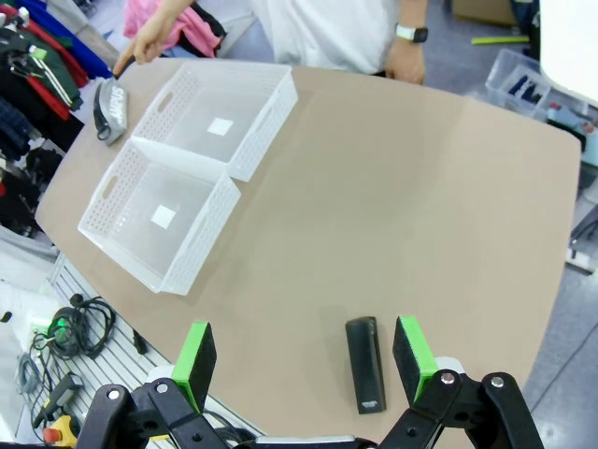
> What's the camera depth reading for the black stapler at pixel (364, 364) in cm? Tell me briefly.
Estimated at 36.4 centimeters.
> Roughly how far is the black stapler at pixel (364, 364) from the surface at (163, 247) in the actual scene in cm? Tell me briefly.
I'd say 39.8 centimeters.
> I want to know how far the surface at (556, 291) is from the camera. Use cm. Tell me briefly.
That's 34.9 centimeters.
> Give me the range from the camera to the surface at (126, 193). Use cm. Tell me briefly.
64.3 centimeters.
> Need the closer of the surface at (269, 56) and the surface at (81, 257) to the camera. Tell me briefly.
I'd say the surface at (81, 257).
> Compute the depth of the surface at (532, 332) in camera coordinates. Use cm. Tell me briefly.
I'd say 34.4 centimeters.
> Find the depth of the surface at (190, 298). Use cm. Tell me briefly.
It's roughly 51.9 centimeters from the lens.
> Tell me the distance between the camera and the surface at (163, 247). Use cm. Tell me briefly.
It's about 57.3 centimeters away.
